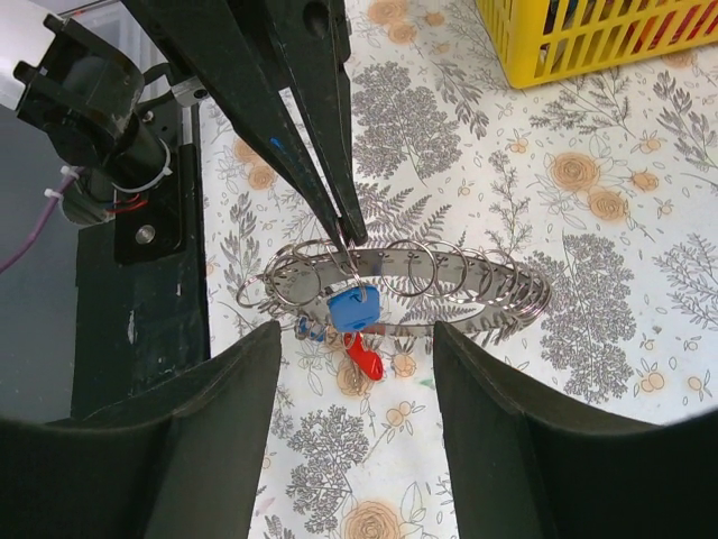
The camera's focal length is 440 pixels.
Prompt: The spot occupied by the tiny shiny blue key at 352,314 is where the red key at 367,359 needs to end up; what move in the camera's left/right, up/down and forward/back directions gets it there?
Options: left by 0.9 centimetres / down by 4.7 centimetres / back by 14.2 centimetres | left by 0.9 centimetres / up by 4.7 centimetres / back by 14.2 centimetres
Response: left by 0.9 centimetres / up by 4.7 centimetres / back by 14.2 centimetres

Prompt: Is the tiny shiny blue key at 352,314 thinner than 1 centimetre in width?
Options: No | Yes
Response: No

